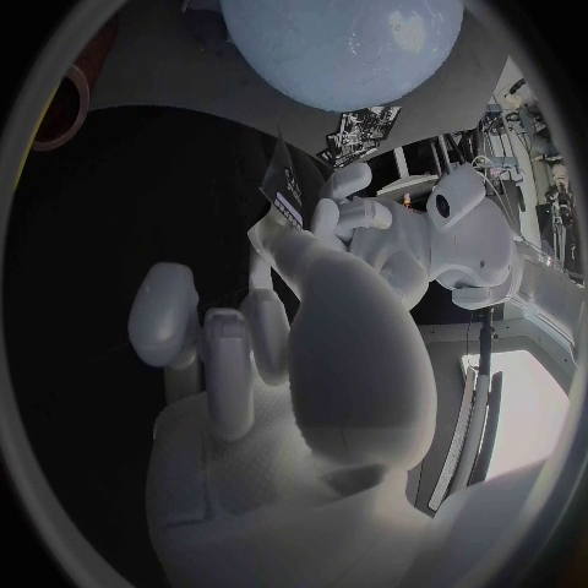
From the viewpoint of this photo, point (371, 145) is 420 millimeters away.
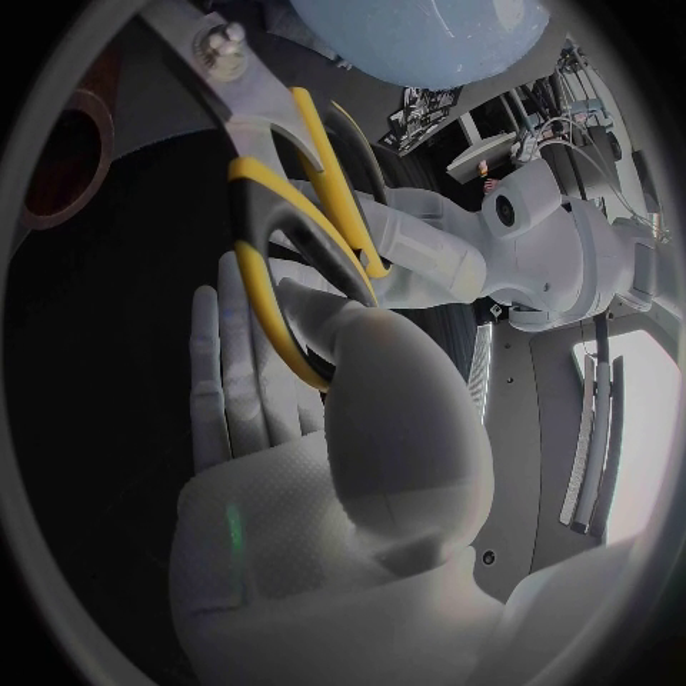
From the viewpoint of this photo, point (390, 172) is 1250 millimeters away.
